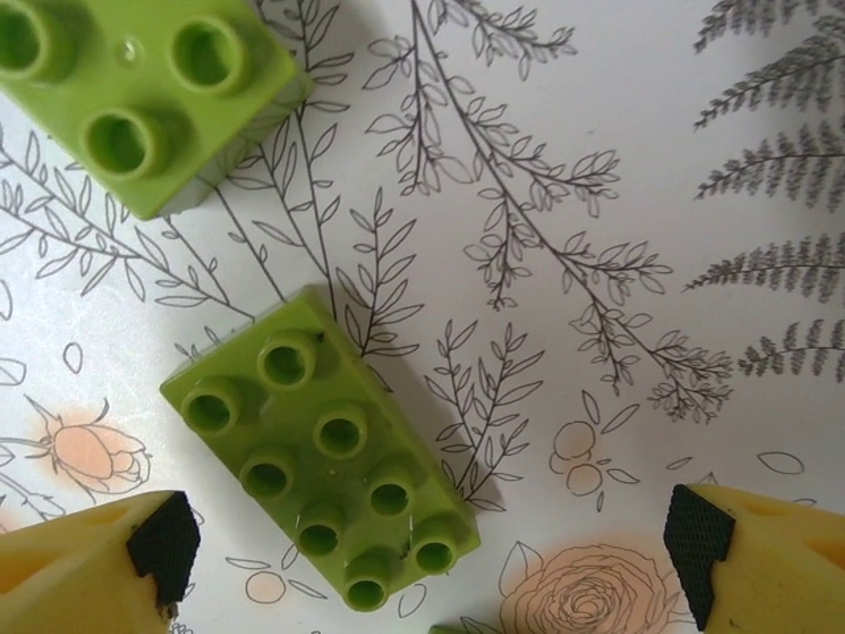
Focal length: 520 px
Needed: the hand-frame displacement taking the fingertips to the oblong green brick located at <324, 462>.
=> It needs 2.0 centimeters to the left, 0.7 centimeters up and 0.5 centimeters forward.
Using the camera on my hand, how far up or down is the square green brick located at <139, 86> from where I point?
=> Move 7.1 centimeters up.
can u tell if the square green brick located at <139, 86> is left or right of gripper
=> Left, as far as I can tell.
how far away is the square green brick located at <139, 86> from the camera in this shot
=> About 6.7 centimeters from the camera.
